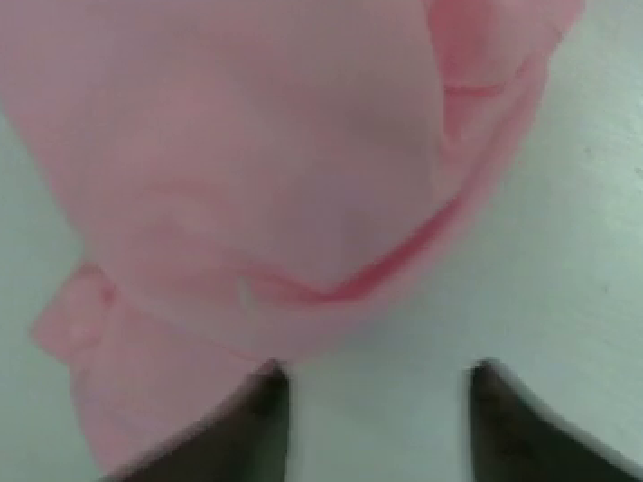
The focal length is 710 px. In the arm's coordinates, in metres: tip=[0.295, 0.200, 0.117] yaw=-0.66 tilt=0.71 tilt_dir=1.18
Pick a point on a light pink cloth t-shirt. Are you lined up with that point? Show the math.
Light pink cloth t-shirt: at (262, 46)
Spot straight below the gripper: (451, 274)
Gap right in the image ≈ -0.073 m
Gap up in the image ≈ 0.088 m
Image right, in the arm's axes = (cos(yaw), sin(yaw)) = (cos(-0.66), sin(-0.66)) = (0.790, -0.613)
Image up, in the arm's axes = (-sin(yaw), cos(yaw)) = (0.613, 0.790)
Move = gap right · image right + gap up · image up = -0.073 · (0.790, -0.613) + 0.088 · (0.613, 0.790) = (-0.004, 0.114) m
Goal = tip + move = (0.295, 0.200) + (-0.004, 0.114) = (0.291, 0.314) m
Distance to move = √((-0.004)² + 0.114²) = 0.114 m
Lined up (within 0.02 m)? 0.114 ≥ 0.02, so no
